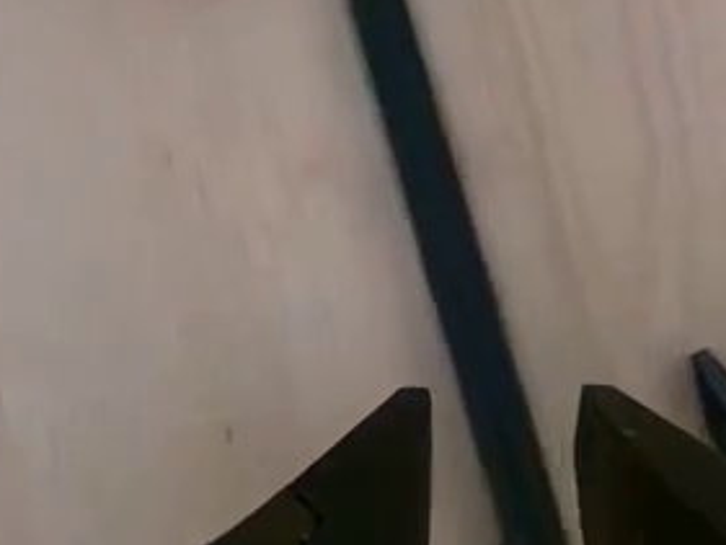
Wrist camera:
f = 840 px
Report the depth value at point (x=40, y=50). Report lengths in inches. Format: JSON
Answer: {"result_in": 5.8}
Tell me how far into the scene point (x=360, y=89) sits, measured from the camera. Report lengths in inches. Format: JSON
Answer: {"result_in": 5.5}
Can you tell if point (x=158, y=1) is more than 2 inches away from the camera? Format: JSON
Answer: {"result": true}
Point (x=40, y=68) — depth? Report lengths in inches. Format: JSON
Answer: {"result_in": 5.8}
